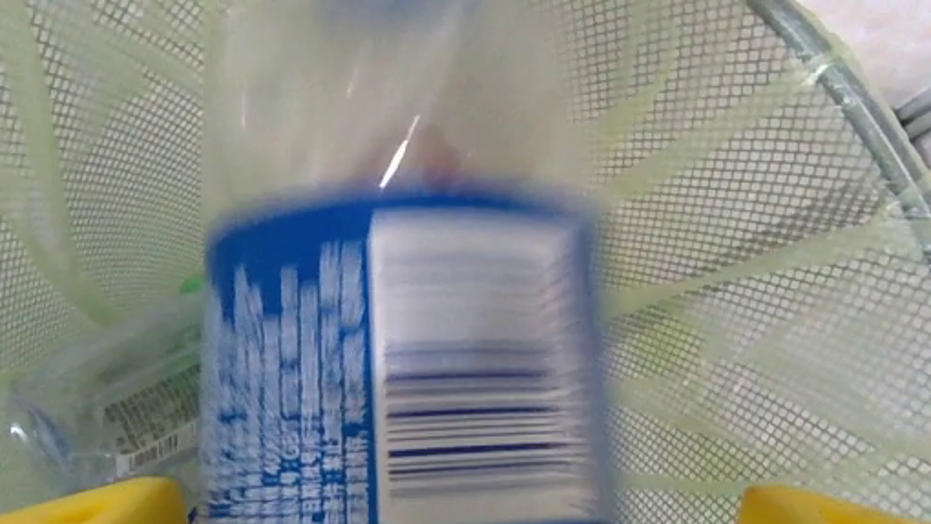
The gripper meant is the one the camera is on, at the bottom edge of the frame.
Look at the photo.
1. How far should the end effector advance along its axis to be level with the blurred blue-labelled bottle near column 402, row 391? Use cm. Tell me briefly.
Around 0.7 centimetres forward.
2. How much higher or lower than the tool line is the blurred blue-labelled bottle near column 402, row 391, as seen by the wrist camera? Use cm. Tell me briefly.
Just 1.6 centimetres up.
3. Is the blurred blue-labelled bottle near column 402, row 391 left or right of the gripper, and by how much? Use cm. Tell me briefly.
0.8 centimetres left or so.
